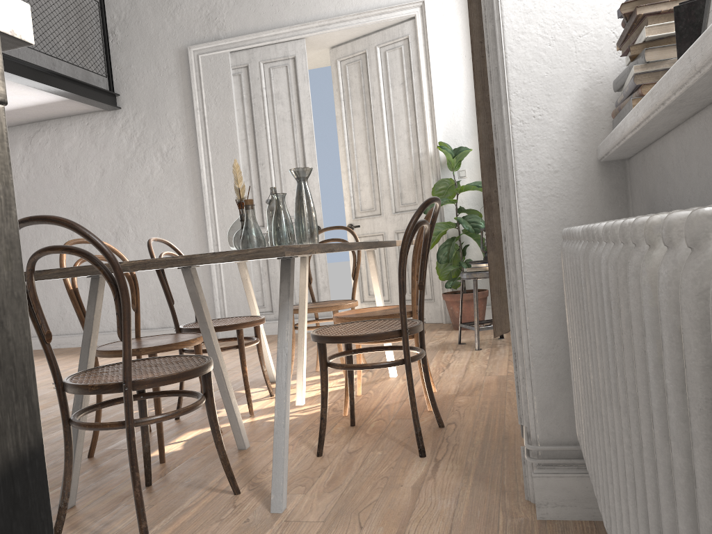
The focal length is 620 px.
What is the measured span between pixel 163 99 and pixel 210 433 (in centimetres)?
451

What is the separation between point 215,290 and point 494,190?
447 centimetres

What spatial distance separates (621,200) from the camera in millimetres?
1537

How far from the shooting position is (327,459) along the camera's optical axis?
2244 millimetres

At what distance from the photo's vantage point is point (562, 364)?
159 cm

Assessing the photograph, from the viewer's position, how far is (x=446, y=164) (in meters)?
5.61

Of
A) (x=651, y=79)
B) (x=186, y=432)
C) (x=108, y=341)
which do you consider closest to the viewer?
(x=651, y=79)

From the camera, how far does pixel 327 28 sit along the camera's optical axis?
5802mm

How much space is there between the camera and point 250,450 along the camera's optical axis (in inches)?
96.3

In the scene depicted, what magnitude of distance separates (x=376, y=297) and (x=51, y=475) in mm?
1744

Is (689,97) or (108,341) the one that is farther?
(108,341)

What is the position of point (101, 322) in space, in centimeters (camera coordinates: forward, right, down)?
(662, -273, 54)

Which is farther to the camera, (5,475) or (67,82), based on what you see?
(67,82)

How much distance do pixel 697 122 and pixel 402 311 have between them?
134 cm

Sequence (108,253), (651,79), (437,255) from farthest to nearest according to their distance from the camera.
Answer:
(437,255), (108,253), (651,79)

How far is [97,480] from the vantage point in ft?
7.44

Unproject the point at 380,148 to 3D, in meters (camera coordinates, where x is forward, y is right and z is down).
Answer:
(5.97, 0.24, -1.20)

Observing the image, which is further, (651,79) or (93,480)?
(93,480)

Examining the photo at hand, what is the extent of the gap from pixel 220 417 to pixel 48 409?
128 centimetres

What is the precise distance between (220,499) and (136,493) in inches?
14.1

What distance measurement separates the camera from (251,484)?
2074 millimetres

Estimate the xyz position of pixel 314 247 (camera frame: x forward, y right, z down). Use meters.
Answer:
(1.81, -0.12, -0.07)

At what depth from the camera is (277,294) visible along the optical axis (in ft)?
20.1
